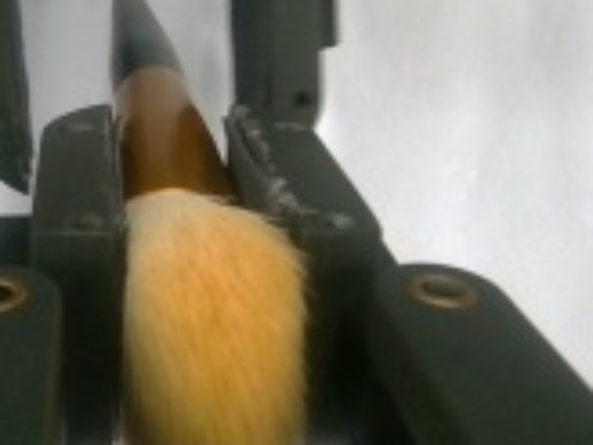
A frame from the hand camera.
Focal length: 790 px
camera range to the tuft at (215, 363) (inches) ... 3
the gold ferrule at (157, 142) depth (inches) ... 4
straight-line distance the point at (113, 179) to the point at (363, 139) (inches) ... 6
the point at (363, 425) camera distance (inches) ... 3
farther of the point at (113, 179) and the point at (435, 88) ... point at (435, 88)
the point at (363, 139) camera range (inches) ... 9
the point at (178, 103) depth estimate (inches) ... 5
